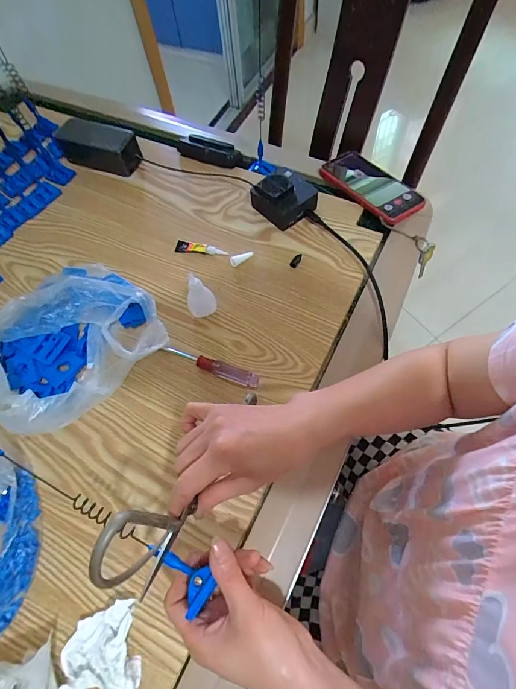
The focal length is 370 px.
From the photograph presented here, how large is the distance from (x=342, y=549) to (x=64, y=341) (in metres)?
0.46

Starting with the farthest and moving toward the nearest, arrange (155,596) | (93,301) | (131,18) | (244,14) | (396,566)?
(244,14)
(131,18)
(93,301)
(396,566)
(155,596)

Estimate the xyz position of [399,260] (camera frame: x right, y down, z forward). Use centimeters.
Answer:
(21.6, -12.8, 56.1)

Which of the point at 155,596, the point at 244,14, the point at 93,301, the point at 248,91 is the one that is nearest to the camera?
the point at 155,596

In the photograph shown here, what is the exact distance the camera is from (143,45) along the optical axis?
1.09 m

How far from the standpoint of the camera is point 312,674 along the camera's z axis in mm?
250

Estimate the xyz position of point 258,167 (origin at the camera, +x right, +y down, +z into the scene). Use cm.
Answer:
(0.2, -29.7, 61.5)

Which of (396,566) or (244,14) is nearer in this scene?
(396,566)

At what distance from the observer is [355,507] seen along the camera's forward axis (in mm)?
516

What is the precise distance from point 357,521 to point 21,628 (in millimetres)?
394

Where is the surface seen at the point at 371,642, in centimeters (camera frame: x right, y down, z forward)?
(11.9, 31.1, 38.3)

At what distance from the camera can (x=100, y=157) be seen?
1.980 feet

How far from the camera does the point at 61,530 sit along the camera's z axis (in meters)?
0.38

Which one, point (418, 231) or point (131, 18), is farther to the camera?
point (131, 18)

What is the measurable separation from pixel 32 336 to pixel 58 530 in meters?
0.23

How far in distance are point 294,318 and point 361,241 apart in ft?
0.53

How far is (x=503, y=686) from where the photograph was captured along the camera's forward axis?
207 millimetres

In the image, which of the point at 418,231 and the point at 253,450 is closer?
the point at 253,450

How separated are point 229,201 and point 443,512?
49.1 centimetres

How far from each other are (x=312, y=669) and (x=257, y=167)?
0.64 m

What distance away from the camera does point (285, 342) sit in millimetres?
466

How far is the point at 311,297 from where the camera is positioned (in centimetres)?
49.3

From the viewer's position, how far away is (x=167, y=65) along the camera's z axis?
2.06 meters
